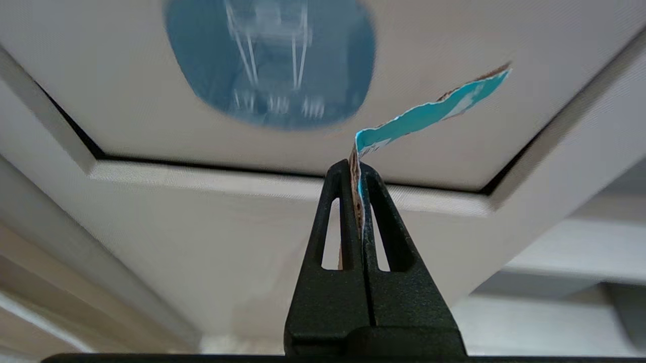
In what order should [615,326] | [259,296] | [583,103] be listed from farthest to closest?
[615,326], [259,296], [583,103]

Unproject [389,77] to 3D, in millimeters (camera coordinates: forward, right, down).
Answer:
(159, 32, -52)

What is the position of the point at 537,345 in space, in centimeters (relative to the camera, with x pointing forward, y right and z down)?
(66.7, 43.7, 32.8)

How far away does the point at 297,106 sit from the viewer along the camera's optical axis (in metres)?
0.18

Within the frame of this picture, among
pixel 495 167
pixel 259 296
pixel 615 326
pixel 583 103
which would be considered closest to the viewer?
pixel 583 103

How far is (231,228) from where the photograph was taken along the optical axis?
26.7cm

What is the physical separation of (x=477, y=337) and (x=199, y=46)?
747 millimetres

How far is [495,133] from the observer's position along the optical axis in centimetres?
19.0

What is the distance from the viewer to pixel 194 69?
0.16m

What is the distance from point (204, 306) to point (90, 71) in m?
0.39

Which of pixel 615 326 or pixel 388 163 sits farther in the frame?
pixel 615 326

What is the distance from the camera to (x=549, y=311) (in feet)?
2.31

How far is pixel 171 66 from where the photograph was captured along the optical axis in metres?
0.16

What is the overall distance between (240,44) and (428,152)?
5.04 inches

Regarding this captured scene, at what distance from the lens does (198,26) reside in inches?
5.44

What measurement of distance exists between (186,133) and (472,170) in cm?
18.5

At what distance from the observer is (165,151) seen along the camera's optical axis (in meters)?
0.21

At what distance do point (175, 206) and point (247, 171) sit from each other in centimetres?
6.2

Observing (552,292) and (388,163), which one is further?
(552,292)

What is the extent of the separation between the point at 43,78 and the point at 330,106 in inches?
5.68

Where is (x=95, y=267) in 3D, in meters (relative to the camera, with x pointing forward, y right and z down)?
(0.327, -0.228, 0.083)

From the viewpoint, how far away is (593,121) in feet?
0.55

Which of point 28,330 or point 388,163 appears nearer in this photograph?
point 388,163
